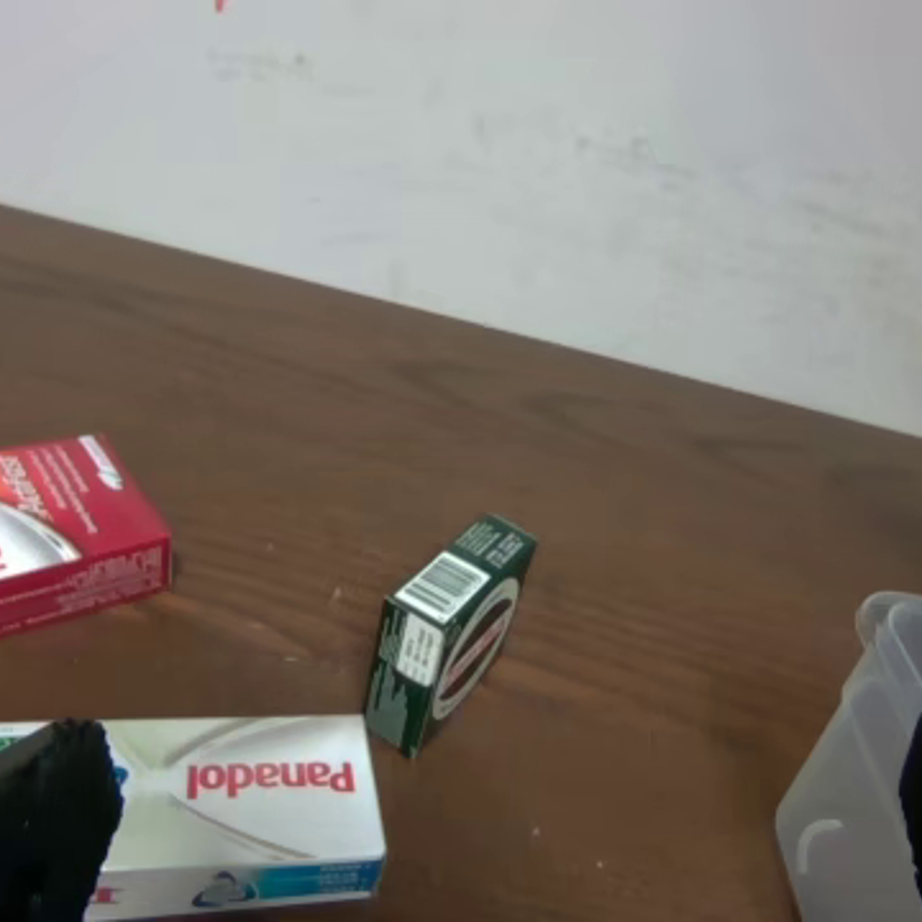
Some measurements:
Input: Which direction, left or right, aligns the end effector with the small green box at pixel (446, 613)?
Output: Left
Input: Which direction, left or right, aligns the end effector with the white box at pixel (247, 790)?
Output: Left
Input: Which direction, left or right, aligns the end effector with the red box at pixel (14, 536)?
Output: Left
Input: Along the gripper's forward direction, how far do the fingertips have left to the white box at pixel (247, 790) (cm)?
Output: 9.9 centimetres
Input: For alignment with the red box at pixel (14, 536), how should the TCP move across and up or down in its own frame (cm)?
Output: 16.6 centimetres left and 7.8 centimetres down
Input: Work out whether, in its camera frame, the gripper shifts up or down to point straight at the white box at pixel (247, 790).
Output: Down
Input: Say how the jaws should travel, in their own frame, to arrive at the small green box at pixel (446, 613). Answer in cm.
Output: 1.3 centimetres left, 8.5 centimetres down and 14.2 centimetres forward
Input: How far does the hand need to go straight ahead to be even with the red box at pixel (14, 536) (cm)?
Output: 17.7 centimetres
